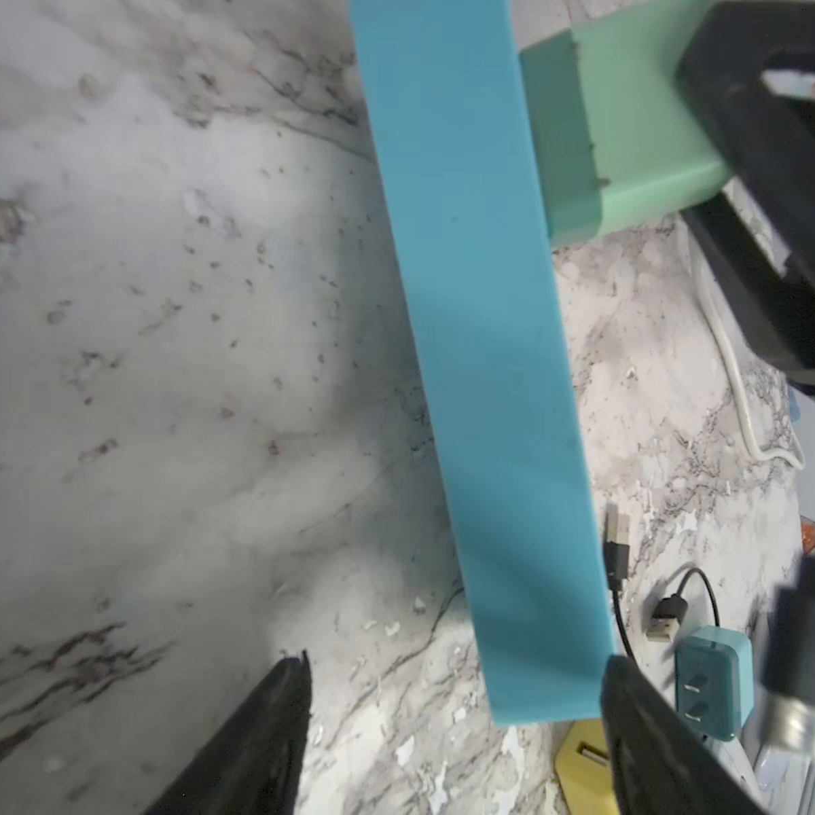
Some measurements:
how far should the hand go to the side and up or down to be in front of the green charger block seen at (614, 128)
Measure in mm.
right: 36 millimetres / up: 95 millimetres
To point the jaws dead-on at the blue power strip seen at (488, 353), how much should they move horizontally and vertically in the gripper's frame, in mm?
right: 8 millimetres / up: 56 millimetres
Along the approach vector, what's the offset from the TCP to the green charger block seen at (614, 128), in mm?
53 millimetres
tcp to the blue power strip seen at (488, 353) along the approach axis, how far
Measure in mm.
26 millimetres
